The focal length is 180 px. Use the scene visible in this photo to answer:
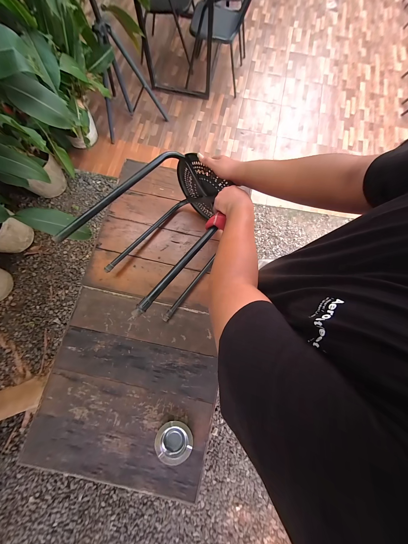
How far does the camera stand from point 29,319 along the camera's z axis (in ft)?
4.335

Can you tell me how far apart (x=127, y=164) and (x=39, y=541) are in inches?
87.56

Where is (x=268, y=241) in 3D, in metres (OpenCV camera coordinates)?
(0.539, -0.258, 1.510)

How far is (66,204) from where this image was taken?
156.7cm

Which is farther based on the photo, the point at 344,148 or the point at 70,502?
the point at 344,148

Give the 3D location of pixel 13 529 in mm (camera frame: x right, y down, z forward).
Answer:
(-1165, 1578, 1105)

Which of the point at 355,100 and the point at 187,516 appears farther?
the point at 355,100

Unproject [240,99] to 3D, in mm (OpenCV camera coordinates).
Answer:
(373, -1748, 1828)

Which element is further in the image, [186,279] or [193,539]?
[193,539]

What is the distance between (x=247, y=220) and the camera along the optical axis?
1.208ft

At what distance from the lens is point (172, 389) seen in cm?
63.9

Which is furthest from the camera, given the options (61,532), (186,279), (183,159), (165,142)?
(165,142)

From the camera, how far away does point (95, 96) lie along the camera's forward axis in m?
1.704

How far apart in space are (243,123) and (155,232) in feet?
5.649

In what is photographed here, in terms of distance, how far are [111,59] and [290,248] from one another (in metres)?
1.938

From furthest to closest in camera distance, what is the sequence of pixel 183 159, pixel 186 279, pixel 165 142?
1. pixel 165 142
2. pixel 186 279
3. pixel 183 159

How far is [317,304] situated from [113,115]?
230.4 cm

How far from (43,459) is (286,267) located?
3.130ft

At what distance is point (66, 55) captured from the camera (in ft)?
3.649

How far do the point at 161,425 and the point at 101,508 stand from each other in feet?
3.852

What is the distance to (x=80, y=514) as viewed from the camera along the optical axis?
111.4cm

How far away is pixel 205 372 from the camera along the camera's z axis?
2.130 feet

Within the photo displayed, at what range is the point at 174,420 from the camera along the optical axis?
24.27 inches
